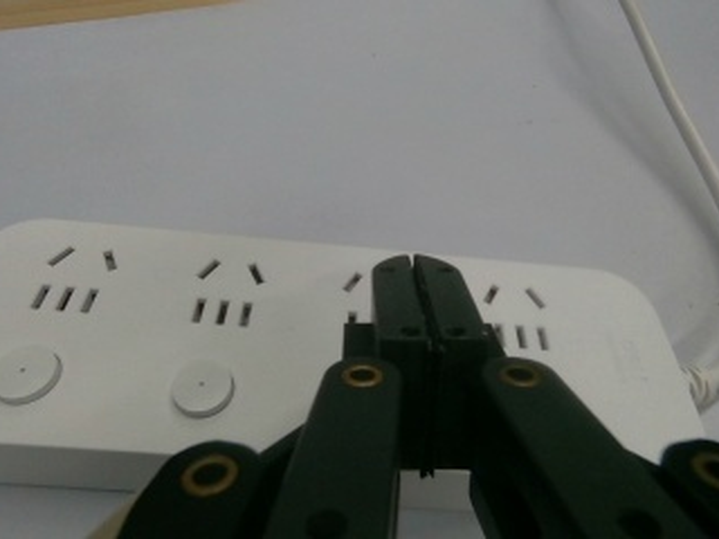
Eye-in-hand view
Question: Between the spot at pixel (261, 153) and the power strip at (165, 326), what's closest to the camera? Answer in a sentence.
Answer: Of the power strip at (165, 326) and the spot at pixel (261, 153), the one nearer the lens is the power strip at (165, 326).

